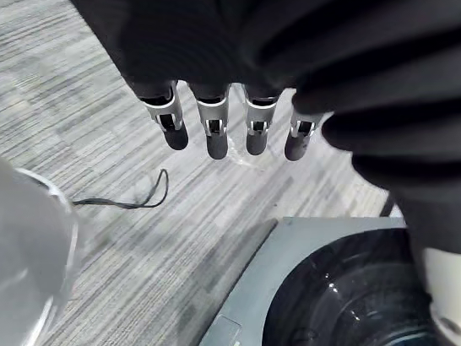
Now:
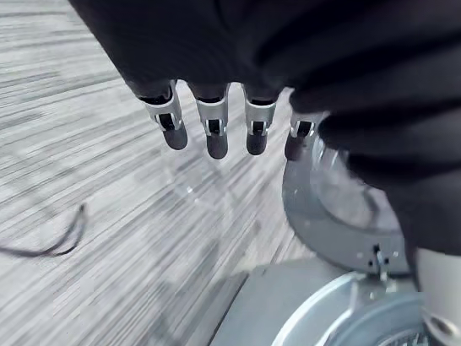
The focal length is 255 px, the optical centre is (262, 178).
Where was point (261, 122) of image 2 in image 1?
on the gripper
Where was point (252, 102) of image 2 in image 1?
on the gripper
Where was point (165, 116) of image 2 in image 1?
on the gripper
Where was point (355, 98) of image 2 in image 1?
on the gripper
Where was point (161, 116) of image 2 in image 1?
on the gripper
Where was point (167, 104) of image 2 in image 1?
on the gripper
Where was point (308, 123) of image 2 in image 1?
on the gripper
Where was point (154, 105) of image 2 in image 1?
on the gripper
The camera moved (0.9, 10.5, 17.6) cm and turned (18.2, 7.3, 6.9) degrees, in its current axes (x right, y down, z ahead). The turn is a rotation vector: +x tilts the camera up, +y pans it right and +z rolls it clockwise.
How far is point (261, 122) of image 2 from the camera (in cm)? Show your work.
In image 1: it moves with the camera, so can't triangulate
Depth ≈ 15.9 cm
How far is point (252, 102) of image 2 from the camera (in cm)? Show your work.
In image 1: it moves with the camera, so can't triangulate
Depth ≈ 14.0 cm
